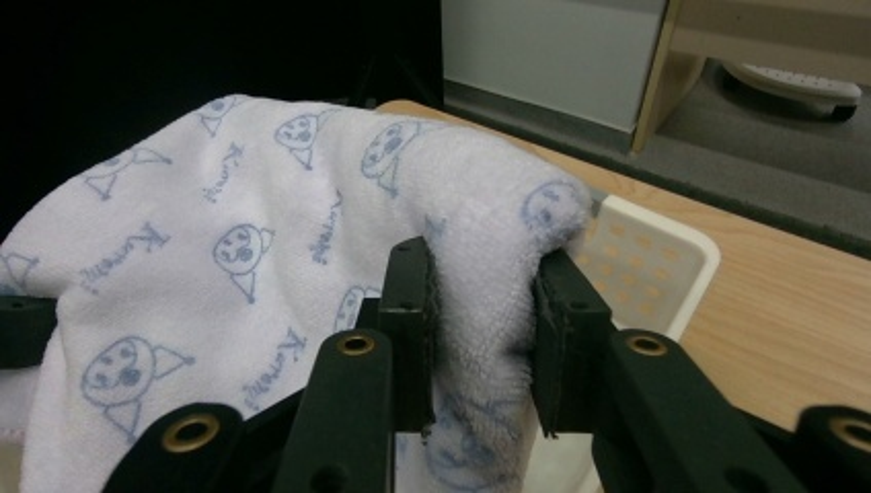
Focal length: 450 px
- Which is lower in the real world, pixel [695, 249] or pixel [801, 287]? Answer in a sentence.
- It's pixel [801, 287].
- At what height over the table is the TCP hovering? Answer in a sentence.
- The drop is 16.4 centimeters.
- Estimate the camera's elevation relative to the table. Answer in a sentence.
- The camera is at 25.0 centimeters.
